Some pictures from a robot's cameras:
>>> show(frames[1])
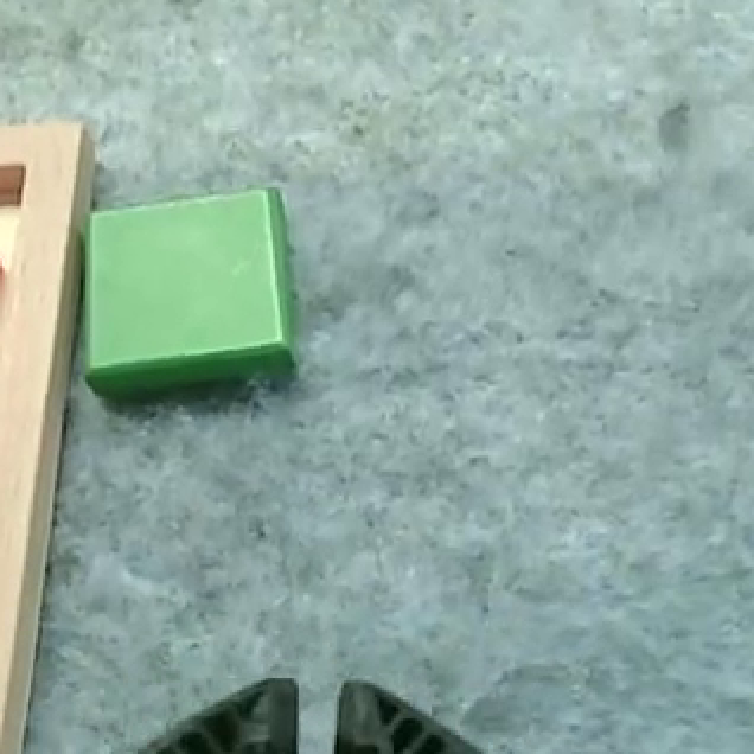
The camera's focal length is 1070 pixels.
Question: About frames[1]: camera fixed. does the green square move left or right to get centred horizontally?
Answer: right

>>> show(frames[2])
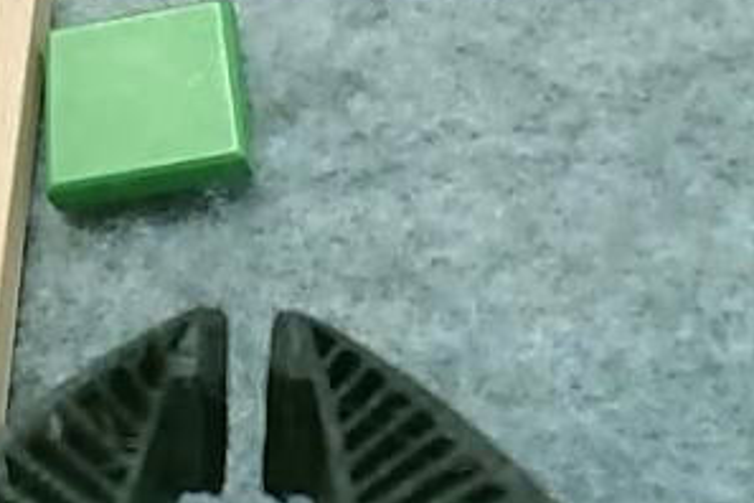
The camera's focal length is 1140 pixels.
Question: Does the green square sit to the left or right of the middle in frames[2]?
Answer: left

